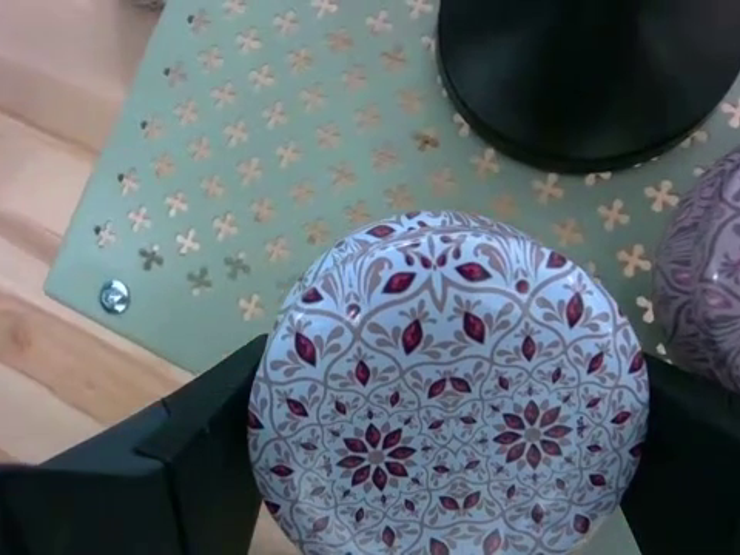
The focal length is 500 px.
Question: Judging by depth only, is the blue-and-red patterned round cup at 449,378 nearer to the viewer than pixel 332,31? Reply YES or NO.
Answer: YES.

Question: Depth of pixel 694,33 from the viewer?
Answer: 98 mm.

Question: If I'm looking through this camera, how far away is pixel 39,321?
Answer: 308 mm.

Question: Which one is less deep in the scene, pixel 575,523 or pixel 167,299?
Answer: Pixel 575,523.

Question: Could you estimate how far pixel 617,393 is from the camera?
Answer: 70 mm.

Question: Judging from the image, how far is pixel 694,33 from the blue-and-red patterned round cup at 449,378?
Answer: 89 mm.

